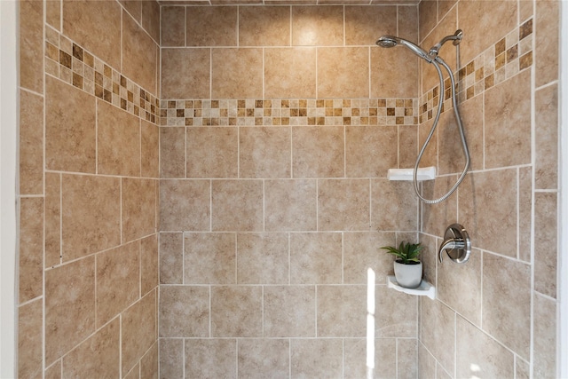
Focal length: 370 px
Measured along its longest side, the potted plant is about 0.24 m.
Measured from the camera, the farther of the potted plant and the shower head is the potted plant.
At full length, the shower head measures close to 0.25 m.
